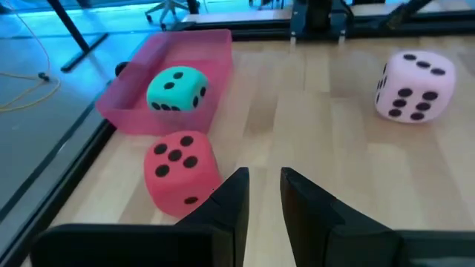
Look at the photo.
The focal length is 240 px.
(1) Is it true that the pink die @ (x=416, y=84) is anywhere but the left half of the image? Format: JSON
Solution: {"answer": "yes"}
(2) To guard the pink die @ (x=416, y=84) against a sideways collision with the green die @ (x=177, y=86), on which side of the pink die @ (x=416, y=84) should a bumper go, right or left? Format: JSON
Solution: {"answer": "left"}
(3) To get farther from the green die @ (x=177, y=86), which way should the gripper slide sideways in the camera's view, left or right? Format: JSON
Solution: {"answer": "right"}
